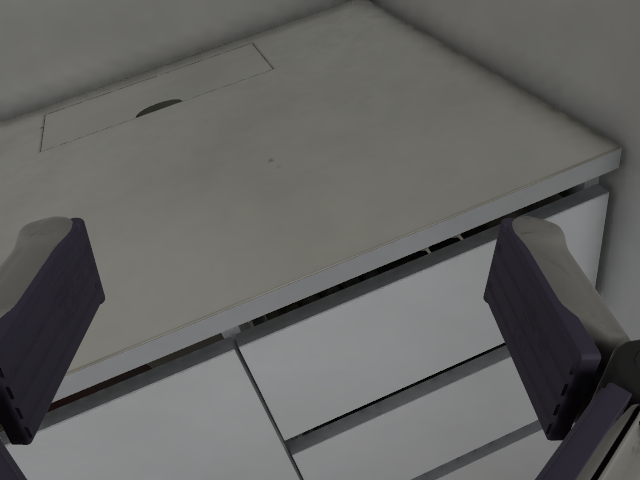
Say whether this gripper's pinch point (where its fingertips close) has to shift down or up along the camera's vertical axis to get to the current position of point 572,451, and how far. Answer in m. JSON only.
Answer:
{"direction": "down", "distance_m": 0.026}

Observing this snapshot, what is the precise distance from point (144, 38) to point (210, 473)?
71.4 centimetres

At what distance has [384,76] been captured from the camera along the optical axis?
2.503 ft

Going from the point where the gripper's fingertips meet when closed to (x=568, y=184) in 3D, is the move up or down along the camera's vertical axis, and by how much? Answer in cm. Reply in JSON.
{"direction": "up", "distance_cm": 5.8}

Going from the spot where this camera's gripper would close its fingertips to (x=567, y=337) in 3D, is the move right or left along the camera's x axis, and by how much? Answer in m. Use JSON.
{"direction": "right", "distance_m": 0.050}

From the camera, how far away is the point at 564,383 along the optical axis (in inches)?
3.90

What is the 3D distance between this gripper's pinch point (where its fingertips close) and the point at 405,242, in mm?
385

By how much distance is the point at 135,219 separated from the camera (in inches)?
24.65

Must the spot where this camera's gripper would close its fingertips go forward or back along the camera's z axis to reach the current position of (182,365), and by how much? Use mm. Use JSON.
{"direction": "forward", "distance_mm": 385}

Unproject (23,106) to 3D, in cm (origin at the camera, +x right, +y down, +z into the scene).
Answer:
(-50.7, -22.8, 94.8)

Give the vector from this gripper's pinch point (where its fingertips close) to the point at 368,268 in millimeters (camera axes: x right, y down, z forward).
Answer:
(51, 22, 379)

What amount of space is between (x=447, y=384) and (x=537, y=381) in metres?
0.599

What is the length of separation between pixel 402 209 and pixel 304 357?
0.178 meters

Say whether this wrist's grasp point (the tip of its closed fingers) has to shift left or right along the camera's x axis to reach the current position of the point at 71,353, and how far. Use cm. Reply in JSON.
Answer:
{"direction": "left", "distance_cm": 4.8}

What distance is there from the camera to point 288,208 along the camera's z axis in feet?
1.899

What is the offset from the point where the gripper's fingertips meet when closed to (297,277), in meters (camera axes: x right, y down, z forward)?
(-0.014, 0.029, 0.360)

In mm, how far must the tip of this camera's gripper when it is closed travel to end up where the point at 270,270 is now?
378

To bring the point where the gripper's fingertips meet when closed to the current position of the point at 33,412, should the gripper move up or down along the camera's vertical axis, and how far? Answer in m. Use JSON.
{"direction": "down", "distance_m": 0.029}

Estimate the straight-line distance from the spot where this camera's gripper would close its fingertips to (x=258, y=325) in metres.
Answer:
0.414

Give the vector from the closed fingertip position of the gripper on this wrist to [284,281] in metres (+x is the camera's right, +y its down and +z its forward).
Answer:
(-0.026, 0.033, 0.360)
